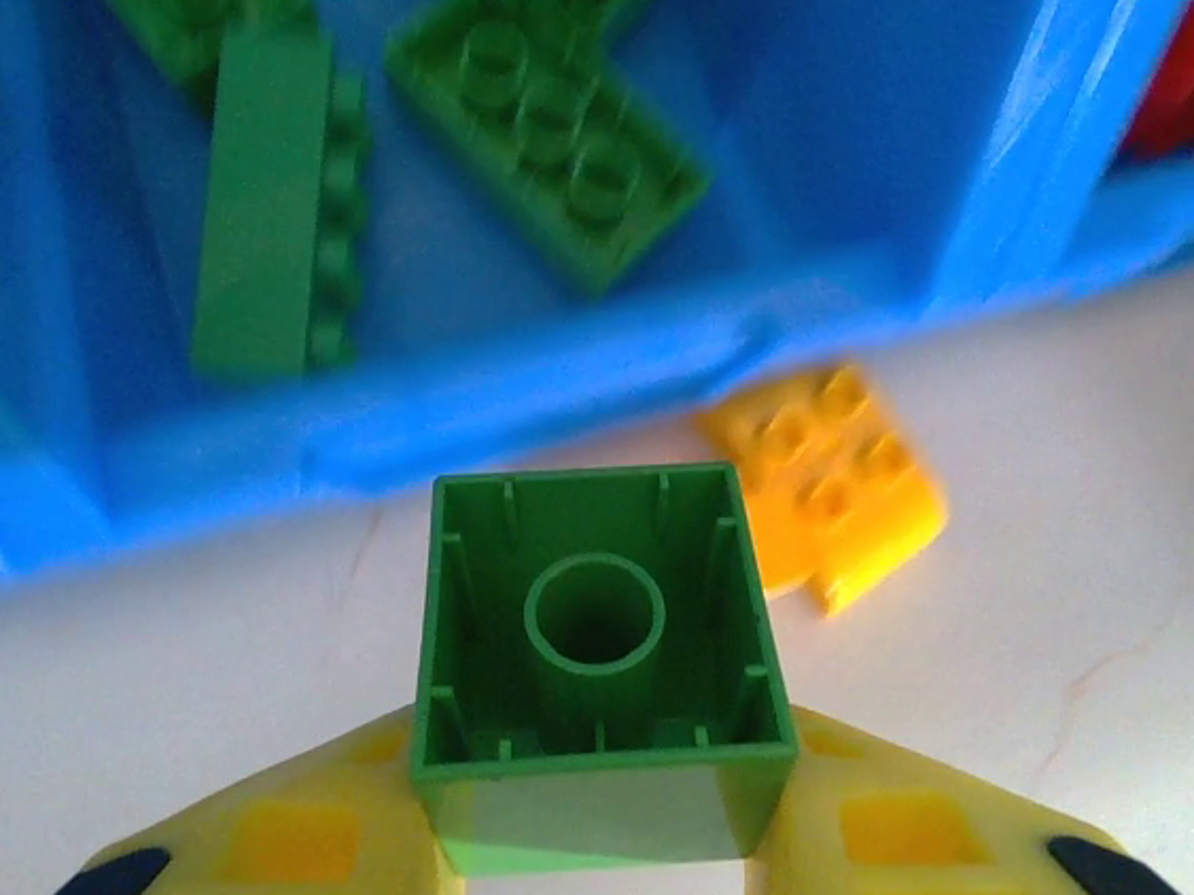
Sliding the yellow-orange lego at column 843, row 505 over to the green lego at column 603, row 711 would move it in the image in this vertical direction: down.
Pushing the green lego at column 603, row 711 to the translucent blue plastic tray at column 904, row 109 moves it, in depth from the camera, farther
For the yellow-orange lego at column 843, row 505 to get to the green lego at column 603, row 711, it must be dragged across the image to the left.
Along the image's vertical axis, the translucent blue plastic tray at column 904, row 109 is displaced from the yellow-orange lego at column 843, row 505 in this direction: up.
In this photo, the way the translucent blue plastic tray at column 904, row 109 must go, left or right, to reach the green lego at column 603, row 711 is left.
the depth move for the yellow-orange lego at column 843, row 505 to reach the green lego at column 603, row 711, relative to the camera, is closer
